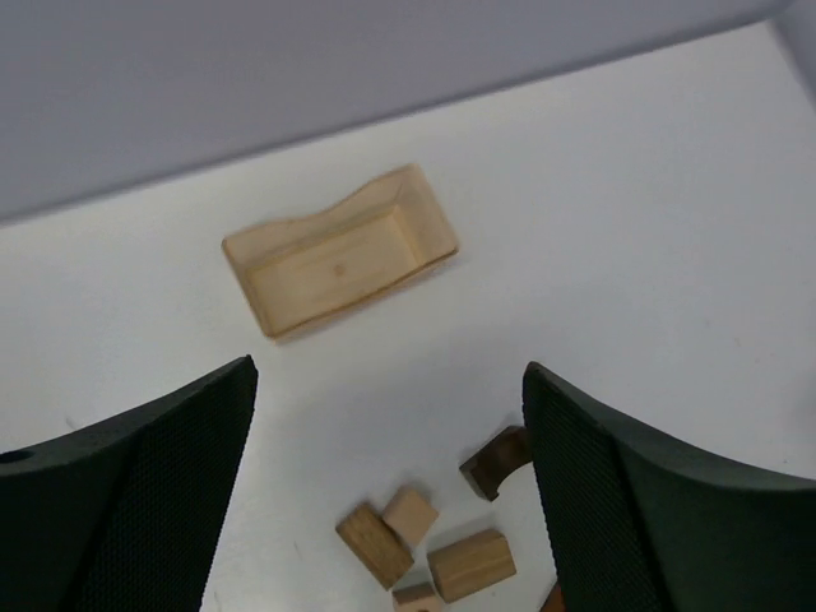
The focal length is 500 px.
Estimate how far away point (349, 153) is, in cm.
43.5
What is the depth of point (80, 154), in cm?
33.9
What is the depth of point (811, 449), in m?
0.478
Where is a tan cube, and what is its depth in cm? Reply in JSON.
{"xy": [409, 515], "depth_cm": 36.9}
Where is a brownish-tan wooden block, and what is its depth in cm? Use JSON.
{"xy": [370, 538], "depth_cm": 36.7}
